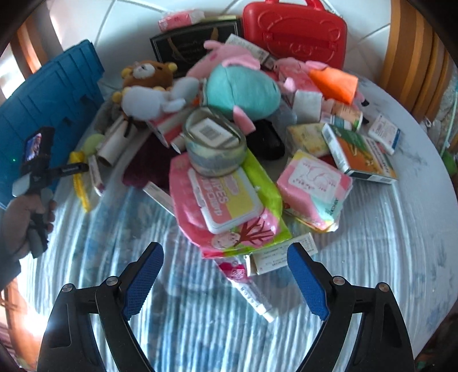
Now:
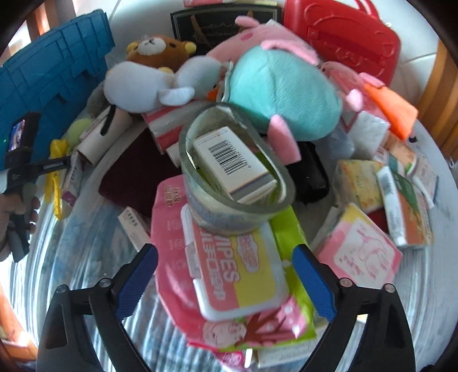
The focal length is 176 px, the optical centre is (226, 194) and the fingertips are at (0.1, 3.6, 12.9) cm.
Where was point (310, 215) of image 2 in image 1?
[276, 167]
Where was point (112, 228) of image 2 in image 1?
[136, 204]
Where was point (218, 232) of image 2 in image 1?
[211, 175]
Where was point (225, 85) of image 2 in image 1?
[203, 94]
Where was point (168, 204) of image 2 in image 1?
[179, 170]
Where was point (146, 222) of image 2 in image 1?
[164, 190]
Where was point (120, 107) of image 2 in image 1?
[134, 118]
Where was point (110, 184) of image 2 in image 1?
[130, 174]
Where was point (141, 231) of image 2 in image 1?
[162, 193]
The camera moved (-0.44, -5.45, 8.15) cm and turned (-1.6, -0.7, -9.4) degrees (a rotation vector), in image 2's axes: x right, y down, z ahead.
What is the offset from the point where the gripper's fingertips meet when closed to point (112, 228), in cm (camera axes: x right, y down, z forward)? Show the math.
In image 1: (136, 204)
Lens distortion: too large to triangulate
Depth ≈ 16.8 cm
Right of the camera ≈ -13.1 cm
Down from the camera ≈ 3.9 cm
From the fingertips = (right, down, depth) − fingertips = (-13.1, 3.9, 16.8) − (0.1, 3.6, 12.9) = (-13.2, 0.3, 3.9) cm
Between the fingers? no
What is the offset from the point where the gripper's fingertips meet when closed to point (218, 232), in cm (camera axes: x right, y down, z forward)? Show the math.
In image 1: (211, 175)
Lens distortion: small
With the camera's turn undone = (211, 175) rotated by (1.6, 0.7, 9.4) degrees = (217, 168)
Shift in y = 168 − 232 = -64 px
Pixels from centre = 168 − 194 = -26 px
Depth = (focal length × move down − pixels from centre × move ahead) ÷ shift = (176 × (-5.45) − (-26) × 8.15) ÷ (-64) = (-959.2 − (-211.9)) ÷ (-64) = -747.3 ÷ (-64) = 11.7 cm
Right of the camera = (x − centre x) × depth ÷ focal length = (218 − 226) × 11.7 ÷ 176 = -0.5 cm
Down from the camera = (y − centre y) × depth ÷ focal length = (232 − 194) × 11.7 ÷ 176 = 2.5 cm
From the fingertips = (right, down, depth) − fingertips = (-0.5, 2.5, 11.7) − (0.1, 3.6, 12.9) = (-0.6, -1.1, -1.2) cm
Between the fingers? maybe
